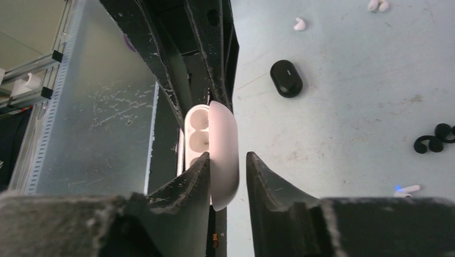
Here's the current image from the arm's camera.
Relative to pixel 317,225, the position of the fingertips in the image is higher.
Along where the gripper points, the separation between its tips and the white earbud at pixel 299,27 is 29.3 cm.
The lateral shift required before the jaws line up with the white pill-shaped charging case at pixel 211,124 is 1.0 cm to the left.
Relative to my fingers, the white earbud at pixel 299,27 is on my right.
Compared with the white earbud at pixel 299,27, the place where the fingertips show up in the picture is lower.
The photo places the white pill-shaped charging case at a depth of 13.5 cm.
